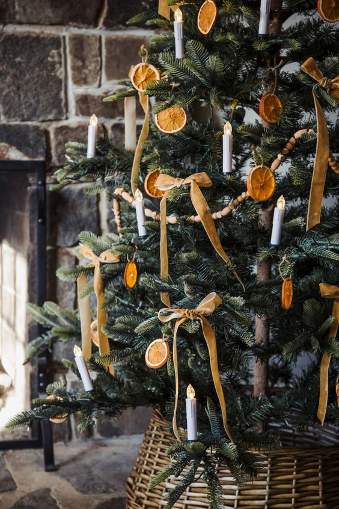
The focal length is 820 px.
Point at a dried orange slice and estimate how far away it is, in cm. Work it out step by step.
Location: (261, 183)
Edge pixels: (260, 201), (261, 166)
Size in the image = √((261 - 260)² + (201 - 166)²) = 35 px
Actual size ≈ 6.6 cm
Depth = focal length · actual size / size in the image = 820 · 6.6 / 35 = 154.6 cm
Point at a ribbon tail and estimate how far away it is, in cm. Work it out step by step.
Location: (318, 167)
Edge pixels: (314, 89), (314, 225)
Size in the image = 225 - 89 = 136 px
Actual size ≈ 25.7 cm
Depth = focal length · actual size / size in the image = 820 · 25.7 / 136 = 155.0 cm
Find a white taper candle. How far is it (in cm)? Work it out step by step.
Location: (191, 414)
Edge pixels: (190, 384), (192, 439)
Size in the image = √((192 - 190)² + (439 - 384)²) = 55 px
Actual size ≈ 10.0 cm
Depth = focal length · actual size / size in the image = 820 · 10.0 / 55 = 149.1 cm
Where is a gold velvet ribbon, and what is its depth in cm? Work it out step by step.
Location: (211, 346)
Edge pixels: (194, 310), (231, 441)
Size in the image = √((231 - 194)² + (441 - 310)²) = 136 px
Actual size ≈ 25.0 cm
Depth = focal length · actual size / size in the image = 820 · 25.0 / 136 = 150.7 cm
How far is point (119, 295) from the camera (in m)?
1.825
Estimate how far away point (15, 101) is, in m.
2.160
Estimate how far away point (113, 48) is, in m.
2.205
